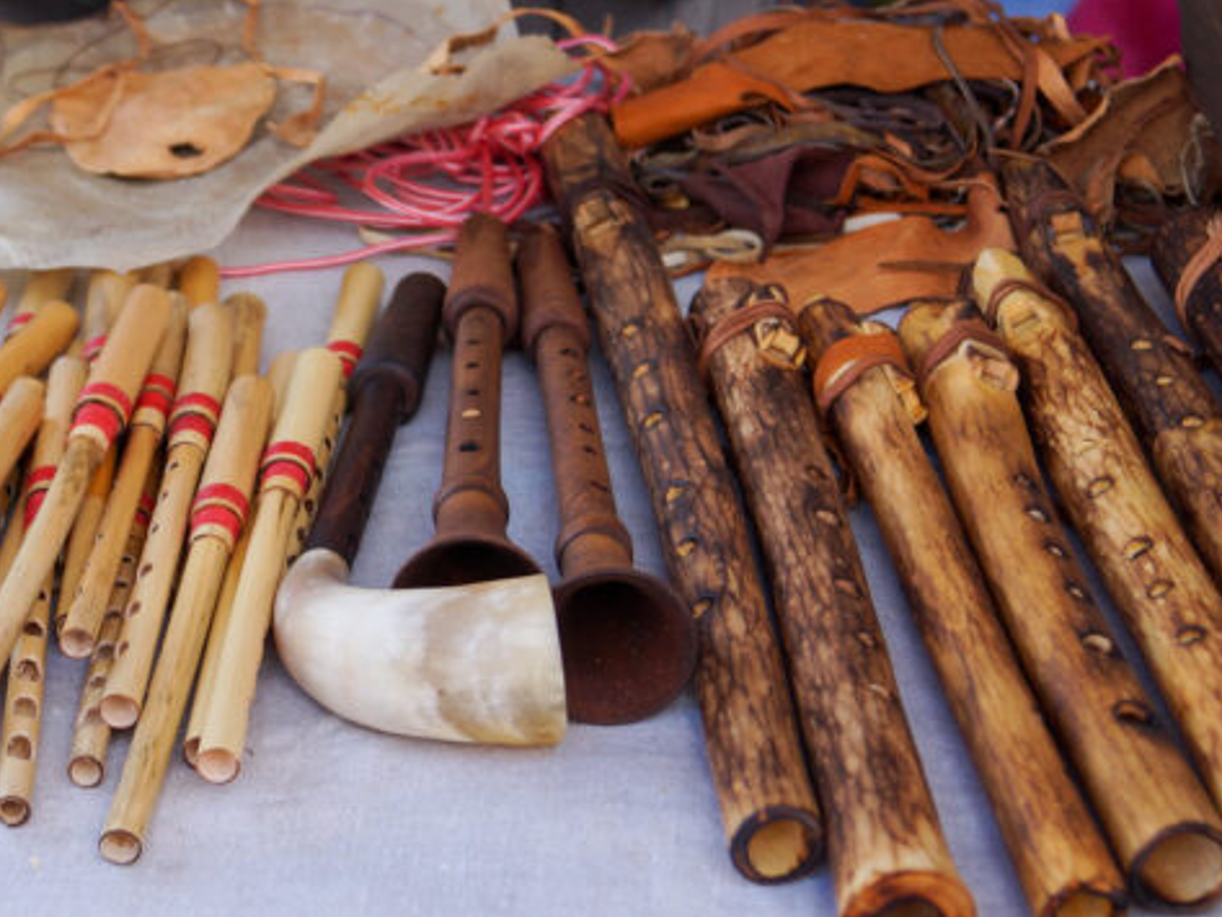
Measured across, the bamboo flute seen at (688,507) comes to 4 centimetres.
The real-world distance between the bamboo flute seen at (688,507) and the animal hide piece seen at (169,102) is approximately 50 centimetres.
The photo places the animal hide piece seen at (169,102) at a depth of 163 centimetres.
